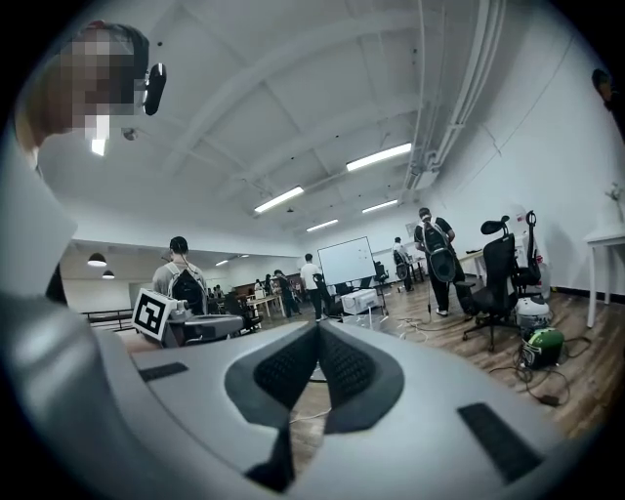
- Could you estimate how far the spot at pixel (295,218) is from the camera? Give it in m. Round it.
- The camera is 5.61 metres from the spot at pixel (295,218).
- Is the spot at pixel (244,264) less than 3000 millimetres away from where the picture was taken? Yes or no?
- No
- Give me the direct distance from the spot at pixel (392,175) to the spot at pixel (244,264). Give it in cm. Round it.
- approx 597 centimetres
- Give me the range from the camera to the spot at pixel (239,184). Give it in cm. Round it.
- That's 317 centimetres.
